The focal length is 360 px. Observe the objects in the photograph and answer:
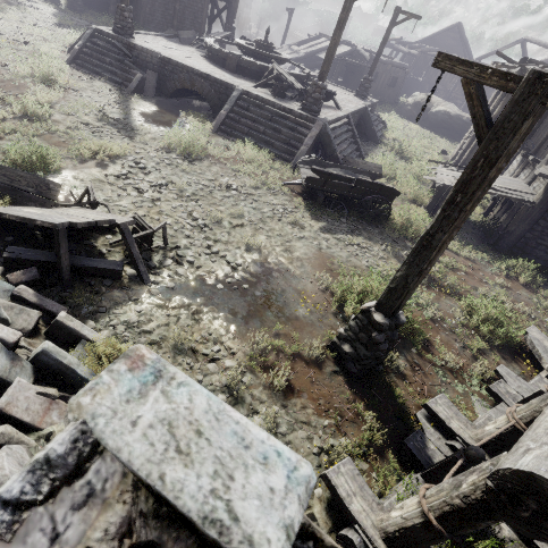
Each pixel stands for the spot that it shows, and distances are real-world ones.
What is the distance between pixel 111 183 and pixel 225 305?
4789 mm

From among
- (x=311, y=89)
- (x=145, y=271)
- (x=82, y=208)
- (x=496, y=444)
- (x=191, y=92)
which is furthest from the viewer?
(x=191, y=92)

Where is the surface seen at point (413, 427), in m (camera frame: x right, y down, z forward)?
(2.15, 2.39, 5.94)

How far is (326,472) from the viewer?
4.61m

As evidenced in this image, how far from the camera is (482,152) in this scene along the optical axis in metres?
4.53

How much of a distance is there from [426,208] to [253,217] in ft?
25.6

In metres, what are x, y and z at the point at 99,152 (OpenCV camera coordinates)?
(-4.96, -3.44, 9.80)

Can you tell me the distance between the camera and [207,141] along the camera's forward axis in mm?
13117

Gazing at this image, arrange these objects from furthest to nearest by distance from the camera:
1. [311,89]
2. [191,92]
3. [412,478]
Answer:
[191,92] > [311,89] > [412,478]

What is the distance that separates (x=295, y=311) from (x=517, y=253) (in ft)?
33.8

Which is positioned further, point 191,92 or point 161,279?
point 191,92

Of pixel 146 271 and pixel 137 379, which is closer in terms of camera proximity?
pixel 137 379

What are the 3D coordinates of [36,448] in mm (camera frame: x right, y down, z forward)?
(-2460, 1803, 3604)

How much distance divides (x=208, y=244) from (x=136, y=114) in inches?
330

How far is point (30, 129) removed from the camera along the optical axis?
9682 millimetres

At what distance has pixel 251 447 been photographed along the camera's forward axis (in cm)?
70

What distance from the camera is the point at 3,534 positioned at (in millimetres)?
509

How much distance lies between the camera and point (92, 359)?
4.87 metres

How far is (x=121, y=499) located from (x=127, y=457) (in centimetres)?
6

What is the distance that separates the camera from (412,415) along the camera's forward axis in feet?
20.4

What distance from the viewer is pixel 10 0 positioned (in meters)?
21.1

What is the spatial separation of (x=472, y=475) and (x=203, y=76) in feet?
52.7

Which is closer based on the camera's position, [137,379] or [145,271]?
[137,379]
